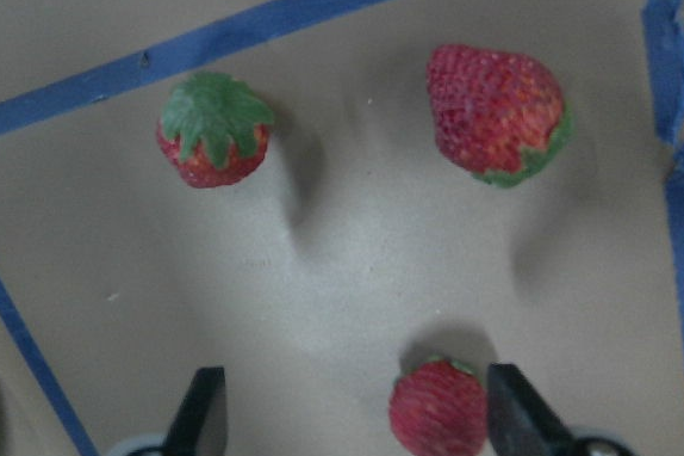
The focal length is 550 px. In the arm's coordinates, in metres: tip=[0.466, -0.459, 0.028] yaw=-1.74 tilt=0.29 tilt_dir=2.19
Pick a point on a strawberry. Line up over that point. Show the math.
Strawberry: pixel (499, 110)
Going straight down, the gripper lands at: (366, 334)
Error right in the image: about 0.034 m
Error up in the image: about 0.082 m
Image right, in the arm's axes = (cos(yaw), sin(yaw)) = (cos(-1.74), sin(-1.74)) = (-0.168, -0.986)
Image up, in the arm's axes = (-sin(yaw), cos(yaw)) = (0.986, -0.168)
Move = error right * image right + error up * image up = 0.034 * (-0.168, -0.986) + 0.082 * (0.986, -0.168) = (0.075, -0.047) m
New position = tip + move = (0.466, -0.459) + (0.075, -0.047) = (0.541, -0.506) m
Length of the move = sqrt(0.075^2 + (-0.047)^2) = 0.089 m
Lined up before moving (within 0.02 m)? 0.089 >= 0.02, so no
